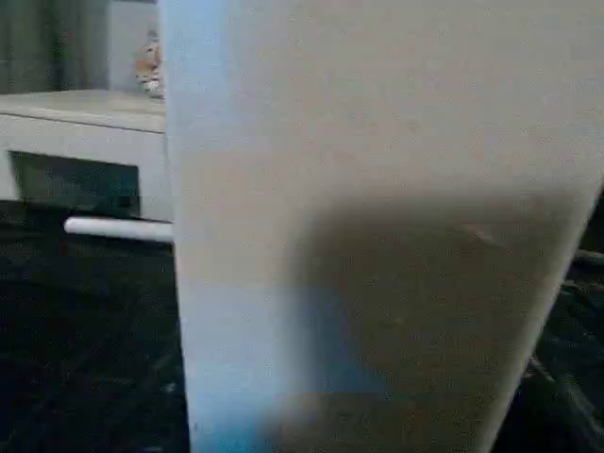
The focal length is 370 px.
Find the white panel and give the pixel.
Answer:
(377, 189)

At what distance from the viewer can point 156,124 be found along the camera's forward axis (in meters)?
0.647

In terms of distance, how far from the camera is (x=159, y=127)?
25.58 inches
